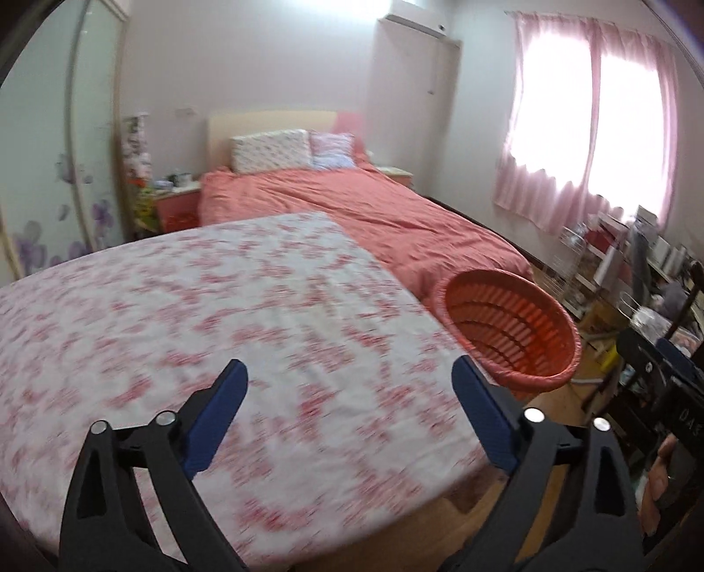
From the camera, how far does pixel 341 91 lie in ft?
7.186

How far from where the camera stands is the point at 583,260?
153.0cm

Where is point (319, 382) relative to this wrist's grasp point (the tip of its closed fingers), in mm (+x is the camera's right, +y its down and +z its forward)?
(-30, 58, 121)

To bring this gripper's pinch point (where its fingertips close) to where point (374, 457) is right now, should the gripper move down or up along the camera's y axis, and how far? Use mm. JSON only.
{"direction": "down", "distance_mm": 106}

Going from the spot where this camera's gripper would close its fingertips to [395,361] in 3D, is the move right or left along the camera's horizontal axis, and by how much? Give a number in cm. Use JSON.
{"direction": "right", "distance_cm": 4.9}

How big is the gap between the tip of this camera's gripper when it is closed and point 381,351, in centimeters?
16.9

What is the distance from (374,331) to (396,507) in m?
0.198

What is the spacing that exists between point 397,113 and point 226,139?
185.0 centimetres

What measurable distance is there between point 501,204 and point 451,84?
166.9 cm

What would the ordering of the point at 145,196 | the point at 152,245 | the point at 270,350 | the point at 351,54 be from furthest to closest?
the point at 351,54, the point at 145,196, the point at 152,245, the point at 270,350

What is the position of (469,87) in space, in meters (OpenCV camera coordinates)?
(1.386, -2.319, 2.295)

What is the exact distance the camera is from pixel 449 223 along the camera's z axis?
140.8 centimetres

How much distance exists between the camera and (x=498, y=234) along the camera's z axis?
2.573 m

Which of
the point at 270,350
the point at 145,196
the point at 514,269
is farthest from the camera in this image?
the point at 145,196

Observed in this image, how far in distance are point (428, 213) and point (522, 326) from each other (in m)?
1.165

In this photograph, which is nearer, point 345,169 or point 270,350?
point 270,350

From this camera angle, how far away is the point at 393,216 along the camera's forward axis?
4.723 ft

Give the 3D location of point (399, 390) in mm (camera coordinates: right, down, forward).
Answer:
(49, 102, 251)

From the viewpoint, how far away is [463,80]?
231.5cm

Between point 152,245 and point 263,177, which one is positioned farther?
point 263,177

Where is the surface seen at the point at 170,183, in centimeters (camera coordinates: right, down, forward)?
(-149.9, -86.6, 178.7)

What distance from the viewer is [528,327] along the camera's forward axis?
483 millimetres

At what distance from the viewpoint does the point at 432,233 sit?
1.266 meters

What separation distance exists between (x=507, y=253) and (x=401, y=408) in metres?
1.237

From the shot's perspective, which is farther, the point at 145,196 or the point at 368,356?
the point at 145,196

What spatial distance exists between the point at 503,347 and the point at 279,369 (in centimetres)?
50.8

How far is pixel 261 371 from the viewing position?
254mm
